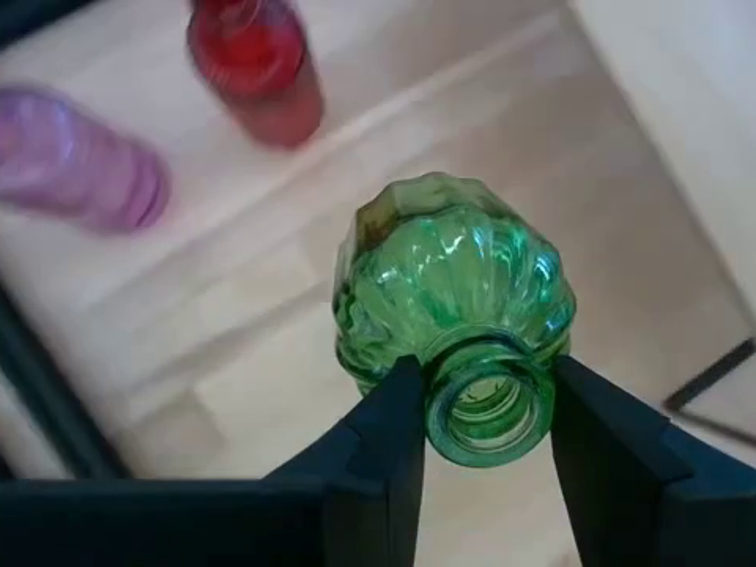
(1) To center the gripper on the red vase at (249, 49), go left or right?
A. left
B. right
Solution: A.
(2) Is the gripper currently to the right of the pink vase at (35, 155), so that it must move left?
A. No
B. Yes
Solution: B.
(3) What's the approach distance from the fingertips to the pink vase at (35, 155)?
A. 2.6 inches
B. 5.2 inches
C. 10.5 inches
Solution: B.
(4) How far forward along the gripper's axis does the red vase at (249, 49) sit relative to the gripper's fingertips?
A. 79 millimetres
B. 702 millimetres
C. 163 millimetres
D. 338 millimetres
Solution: C.
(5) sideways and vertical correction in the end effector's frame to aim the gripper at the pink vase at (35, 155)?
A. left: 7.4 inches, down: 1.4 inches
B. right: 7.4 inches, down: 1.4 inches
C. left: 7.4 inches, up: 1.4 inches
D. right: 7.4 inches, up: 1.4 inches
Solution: C.
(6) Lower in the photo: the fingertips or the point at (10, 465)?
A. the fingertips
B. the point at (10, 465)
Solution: B.
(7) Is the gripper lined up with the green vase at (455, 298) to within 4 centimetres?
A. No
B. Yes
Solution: B.
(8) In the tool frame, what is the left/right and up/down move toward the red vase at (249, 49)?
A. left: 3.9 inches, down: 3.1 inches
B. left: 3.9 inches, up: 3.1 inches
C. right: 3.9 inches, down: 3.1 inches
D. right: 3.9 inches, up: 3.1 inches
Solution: B.
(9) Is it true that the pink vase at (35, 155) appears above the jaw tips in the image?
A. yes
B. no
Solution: A.
